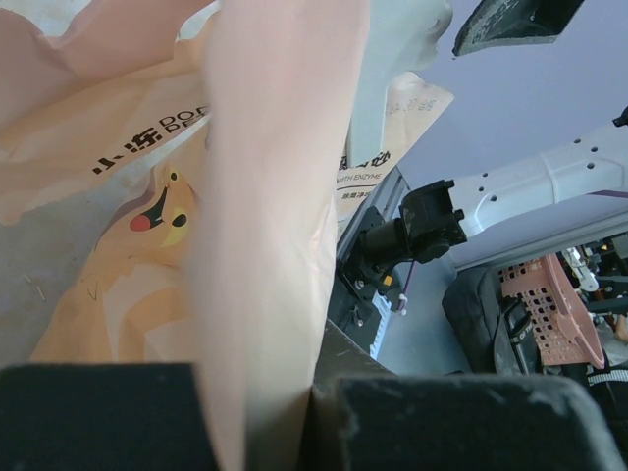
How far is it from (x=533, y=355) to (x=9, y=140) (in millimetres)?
955

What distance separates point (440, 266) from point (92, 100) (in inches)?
31.32

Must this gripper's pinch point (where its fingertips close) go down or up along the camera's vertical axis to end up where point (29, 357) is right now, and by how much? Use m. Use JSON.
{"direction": "down", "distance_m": 0.055}

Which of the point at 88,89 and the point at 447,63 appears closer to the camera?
the point at 88,89

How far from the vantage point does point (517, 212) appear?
52.1 centimetres

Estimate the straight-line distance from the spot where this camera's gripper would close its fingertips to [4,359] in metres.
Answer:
0.200

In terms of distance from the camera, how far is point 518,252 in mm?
881

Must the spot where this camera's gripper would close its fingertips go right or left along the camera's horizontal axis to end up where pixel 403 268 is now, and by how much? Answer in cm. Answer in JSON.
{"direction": "right", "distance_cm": 15.9}

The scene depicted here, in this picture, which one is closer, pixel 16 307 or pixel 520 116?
pixel 16 307

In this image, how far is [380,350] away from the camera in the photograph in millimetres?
569

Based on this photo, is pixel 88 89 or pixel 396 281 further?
pixel 396 281

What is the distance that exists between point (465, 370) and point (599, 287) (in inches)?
33.69

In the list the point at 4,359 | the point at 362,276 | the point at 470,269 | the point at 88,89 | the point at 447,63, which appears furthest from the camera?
the point at 470,269

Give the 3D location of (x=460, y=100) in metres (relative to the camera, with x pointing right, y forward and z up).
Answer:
(0.270, 0.796, 0.249)

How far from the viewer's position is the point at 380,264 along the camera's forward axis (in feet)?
1.990

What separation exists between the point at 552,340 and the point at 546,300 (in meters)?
0.093

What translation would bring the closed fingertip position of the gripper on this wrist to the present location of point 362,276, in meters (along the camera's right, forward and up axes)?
(0.074, 0.438, -0.036)

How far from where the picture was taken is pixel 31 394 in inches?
1.24

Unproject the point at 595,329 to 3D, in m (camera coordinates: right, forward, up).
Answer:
(0.638, 0.991, -0.213)

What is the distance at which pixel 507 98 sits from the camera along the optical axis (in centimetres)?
76.9

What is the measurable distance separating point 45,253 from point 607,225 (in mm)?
892

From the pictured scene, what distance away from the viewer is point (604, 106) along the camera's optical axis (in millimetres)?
728

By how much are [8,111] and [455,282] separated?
793 mm

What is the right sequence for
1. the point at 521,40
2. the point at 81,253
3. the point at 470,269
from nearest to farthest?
the point at 521,40
the point at 81,253
the point at 470,269

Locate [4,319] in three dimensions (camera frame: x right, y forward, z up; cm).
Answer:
(-18.6, 24.2, -5.0)

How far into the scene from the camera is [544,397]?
33mm

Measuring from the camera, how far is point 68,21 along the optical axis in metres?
0.359
